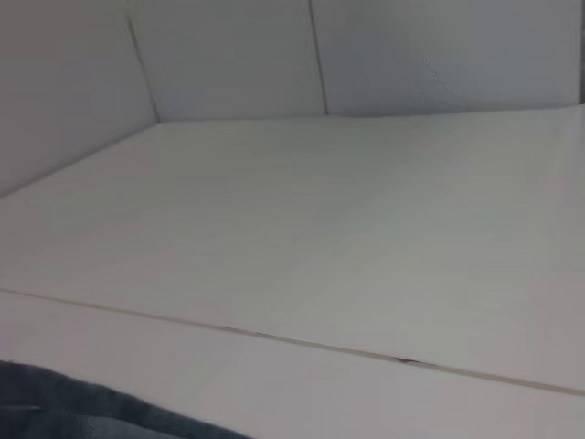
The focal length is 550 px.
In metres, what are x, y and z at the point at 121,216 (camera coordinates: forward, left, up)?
(0.723, 0.230, 0.006)

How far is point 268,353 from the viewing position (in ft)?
1.311

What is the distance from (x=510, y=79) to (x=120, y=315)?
23.72 inches

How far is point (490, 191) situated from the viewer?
577mm

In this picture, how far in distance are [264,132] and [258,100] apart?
2.52 inches

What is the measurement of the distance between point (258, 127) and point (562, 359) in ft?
2.382

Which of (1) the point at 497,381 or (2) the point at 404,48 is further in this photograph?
(2) the point at 404,48

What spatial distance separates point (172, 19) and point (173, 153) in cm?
23.2

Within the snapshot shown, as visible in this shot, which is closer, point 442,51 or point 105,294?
point 105,294

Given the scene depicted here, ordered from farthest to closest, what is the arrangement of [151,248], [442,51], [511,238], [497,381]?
[442,51] > [151,248] > [511,238] > [497,381]

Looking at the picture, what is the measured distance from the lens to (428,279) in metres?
0.448

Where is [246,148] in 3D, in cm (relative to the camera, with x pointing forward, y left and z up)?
(88.2, 8.3, 11.6)

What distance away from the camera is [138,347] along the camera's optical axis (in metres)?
0.440

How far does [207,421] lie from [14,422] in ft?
0.397

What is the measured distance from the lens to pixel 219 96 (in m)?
0.998

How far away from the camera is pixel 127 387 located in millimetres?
396

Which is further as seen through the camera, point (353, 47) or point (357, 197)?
point (353, 47)

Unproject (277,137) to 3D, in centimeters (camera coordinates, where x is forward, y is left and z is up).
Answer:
(90.6, 3.4, 13.7)

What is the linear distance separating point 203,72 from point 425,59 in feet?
1.301

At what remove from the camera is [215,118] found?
103.4 centimetres

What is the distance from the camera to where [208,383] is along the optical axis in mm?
381

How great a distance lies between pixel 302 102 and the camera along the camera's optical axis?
3.069ft

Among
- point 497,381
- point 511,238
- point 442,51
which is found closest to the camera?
point 497,381
